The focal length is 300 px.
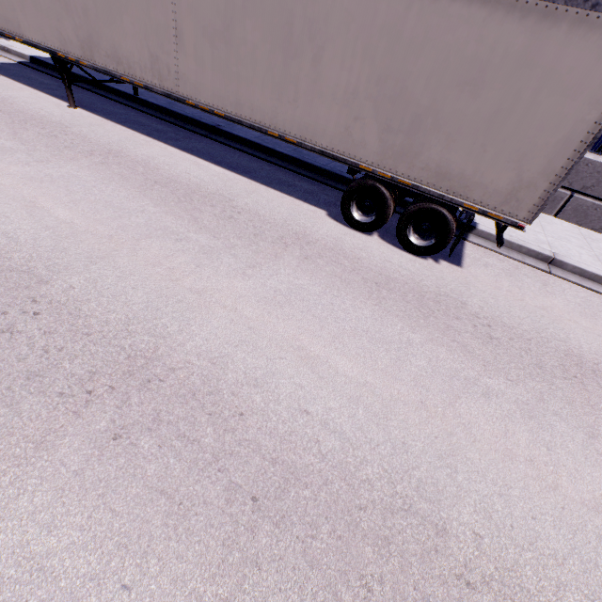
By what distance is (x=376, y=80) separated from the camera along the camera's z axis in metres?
5.01

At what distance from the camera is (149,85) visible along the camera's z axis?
697 centimetres

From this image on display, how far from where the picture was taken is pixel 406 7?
14.4 ft

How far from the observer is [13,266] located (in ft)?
12.4

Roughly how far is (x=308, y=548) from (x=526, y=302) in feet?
19.2

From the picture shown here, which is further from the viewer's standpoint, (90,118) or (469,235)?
(90,118)

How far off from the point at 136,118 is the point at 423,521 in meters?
11.8

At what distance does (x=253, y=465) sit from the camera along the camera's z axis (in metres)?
2.64

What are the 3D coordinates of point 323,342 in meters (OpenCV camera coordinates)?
(0.29, 0.54, 3.90)

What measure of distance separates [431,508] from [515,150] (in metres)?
5.12

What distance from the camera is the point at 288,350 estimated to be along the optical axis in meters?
3.69

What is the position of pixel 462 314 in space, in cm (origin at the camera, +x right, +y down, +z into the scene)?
(270, 23, 505)

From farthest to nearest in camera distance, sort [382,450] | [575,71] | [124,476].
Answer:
[575,71], [382,450], [124,476]

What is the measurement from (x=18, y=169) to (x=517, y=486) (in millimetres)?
8867

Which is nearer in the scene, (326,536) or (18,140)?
(326,536)

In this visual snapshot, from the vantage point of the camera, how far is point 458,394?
3734 millimetres

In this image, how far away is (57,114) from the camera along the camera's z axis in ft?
26.5

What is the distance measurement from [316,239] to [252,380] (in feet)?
11.4

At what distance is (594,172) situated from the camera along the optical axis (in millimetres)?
8867

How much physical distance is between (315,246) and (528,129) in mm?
3676

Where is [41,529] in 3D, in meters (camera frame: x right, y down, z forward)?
(-1.78, 1.56, 2.06)

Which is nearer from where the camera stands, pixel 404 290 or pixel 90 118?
pixel 404 290

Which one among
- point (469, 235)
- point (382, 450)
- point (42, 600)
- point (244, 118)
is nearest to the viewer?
point (42, 600)
